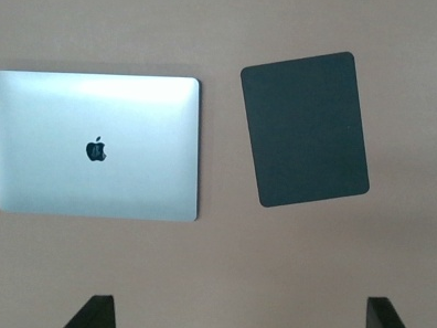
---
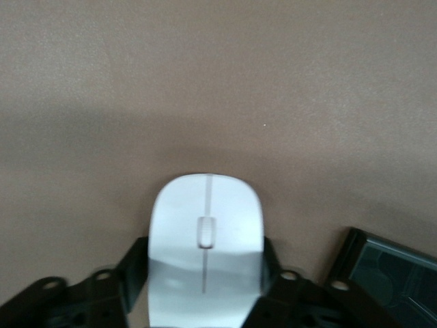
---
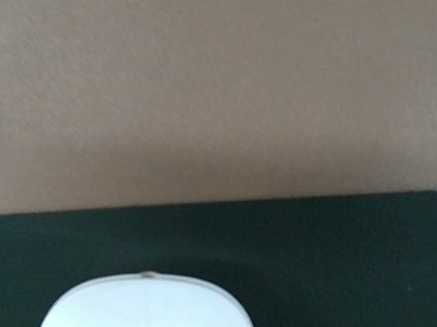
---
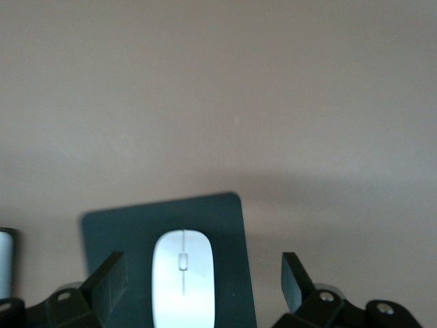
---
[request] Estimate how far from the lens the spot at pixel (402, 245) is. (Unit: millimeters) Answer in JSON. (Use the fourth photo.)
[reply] {"answer_mm": 288}
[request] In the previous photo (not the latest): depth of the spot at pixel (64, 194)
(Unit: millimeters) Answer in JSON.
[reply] {"answer_mm": 179}
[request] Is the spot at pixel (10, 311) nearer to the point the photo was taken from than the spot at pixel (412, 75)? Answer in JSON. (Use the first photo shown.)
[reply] {"answer": false}
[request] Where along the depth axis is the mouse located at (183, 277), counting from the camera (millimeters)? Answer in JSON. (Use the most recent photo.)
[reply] {"answer_mm": 253}
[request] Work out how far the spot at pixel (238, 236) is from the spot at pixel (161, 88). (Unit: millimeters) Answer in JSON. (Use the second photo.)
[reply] {"answer_mm": 85}
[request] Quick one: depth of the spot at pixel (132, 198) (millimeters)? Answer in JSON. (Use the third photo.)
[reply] {"answer_mm": 181}
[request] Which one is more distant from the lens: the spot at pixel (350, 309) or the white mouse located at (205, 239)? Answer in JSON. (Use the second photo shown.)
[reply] {"answer": "white mouse located at (205, 239)"}
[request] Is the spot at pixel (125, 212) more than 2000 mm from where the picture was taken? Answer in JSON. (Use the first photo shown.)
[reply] {"answer": false}
